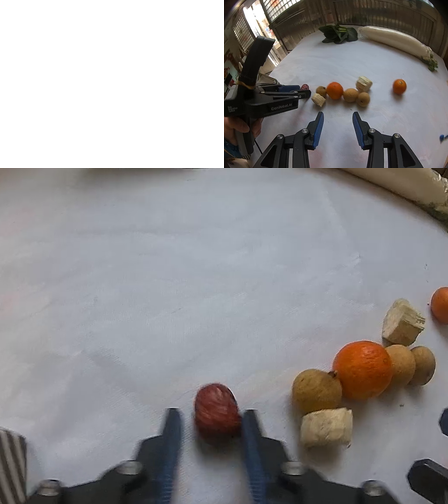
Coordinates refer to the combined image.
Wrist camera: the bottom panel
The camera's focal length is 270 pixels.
* **the red date at <217, 413> aperture needed:** 20 millimeters.
